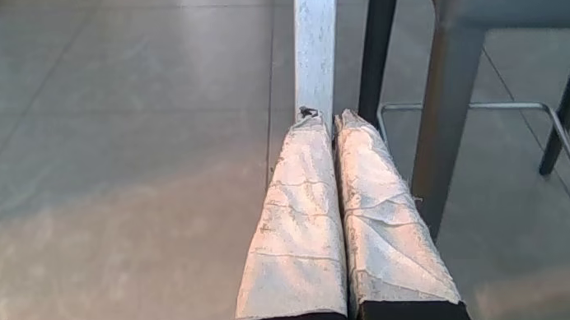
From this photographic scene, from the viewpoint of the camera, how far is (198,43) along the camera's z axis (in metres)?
1.585

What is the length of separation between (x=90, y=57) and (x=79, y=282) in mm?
825

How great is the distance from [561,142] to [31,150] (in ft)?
3.734

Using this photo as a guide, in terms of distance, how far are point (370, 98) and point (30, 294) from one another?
0.690 meters

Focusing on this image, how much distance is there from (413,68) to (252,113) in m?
0.487

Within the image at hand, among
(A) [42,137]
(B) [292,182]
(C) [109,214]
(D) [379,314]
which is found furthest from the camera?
(A) [42,137]

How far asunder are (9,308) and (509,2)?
86.6cm

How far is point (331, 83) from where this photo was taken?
0.554 meters

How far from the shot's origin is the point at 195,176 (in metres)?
1.122

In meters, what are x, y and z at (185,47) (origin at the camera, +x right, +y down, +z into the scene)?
(-0.292, -0.335, 1.568)

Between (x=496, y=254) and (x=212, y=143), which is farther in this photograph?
(x=212, y=143)

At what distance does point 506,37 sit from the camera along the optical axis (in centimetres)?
158.0

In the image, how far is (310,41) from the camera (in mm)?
531

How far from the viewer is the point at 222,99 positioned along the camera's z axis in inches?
53.09

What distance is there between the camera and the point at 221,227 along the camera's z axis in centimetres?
100.9

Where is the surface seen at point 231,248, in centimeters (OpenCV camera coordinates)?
(-9.8, 16.2, 97.0)

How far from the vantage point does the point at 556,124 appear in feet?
3.367

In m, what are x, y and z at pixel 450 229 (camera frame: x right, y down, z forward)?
(0.315, 0.131, 1.007)

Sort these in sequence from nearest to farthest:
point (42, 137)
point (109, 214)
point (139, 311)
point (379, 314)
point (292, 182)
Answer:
1. point (379, 314)
2. point (292, 182)
3. point (139, 311)
4. point (109, 214)
5. point (42, 137)

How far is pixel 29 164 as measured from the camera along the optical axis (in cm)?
115.7

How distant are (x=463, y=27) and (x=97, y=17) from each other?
1.522 meters

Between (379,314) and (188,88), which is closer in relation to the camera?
(379,314)

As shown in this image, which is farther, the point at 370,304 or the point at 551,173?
the point at 551,173
